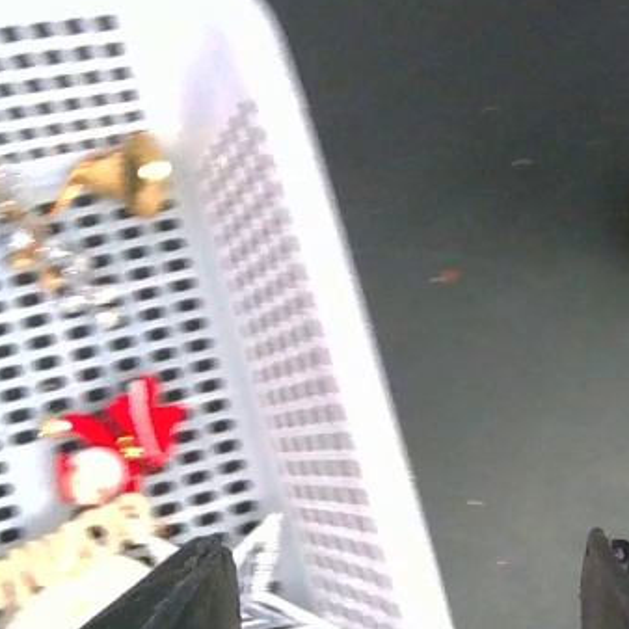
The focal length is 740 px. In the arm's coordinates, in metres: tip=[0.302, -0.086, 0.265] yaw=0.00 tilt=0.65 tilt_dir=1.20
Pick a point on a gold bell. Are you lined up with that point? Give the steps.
Gold bell: pixel (133, 173)
Spot straight below the gripper: (277, 477)
Error right in the image ~ -0.067 m
Error up in the image ~ 0.130 m
Image right, in the arm's axes = (cos(yaw), sin(yaw)) = (cos(0.00), sin(0.00)) = (1.000, 0.000)
Image up, in the arm's axes = (-sin(yaw), cos(yaw)) = (0.000, 1.000)
Move = error right * image right + error up * image up = -0.067 * (1.000, 0.000) + 0.130 * (0.000, 1.000) = (-0.067, 0.130) m
Target = tip + move = (0.302, -0.086) + (-0.067, 0.130) = (0.235, 0.044) m
Distance to move = sqrt((-0.067)**2 + 0.130**2) = 0.146 m
Lined up (within 0.02 m)? 0.146 >= 0.02, so no
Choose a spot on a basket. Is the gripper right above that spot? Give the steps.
Basket: pixel (38, 58)
Spot straight below the gripper: (277, 477)
Error right in the image ~ -0.095 m
Error up in the image ~ 0.151 m
Image right, in the arm's axes = (cos(yaw), sin(yaw)) = (cos(0.00), sin(0.00)) = (1.000, 0.000)
Image up, in the arm's axes = (-sin(yaw), cos(yaw)) = (0.000, 1.000)
Move = error right * image right + error up * image up = -0.095 * (1.000, 0.000) + 0.151 * (0.000, 1.000) = (-0.095, 0.151) m
Target = tip + move = (0.302, -0.086) + (-0.095, 0.151) = (0.207, 0.065) m
Distance to move = sqrt((-0.095)**2 + 0.151**2) = 0.178 m
Lined up (within 0.02 m)? 0.178 >= 0.02, so no
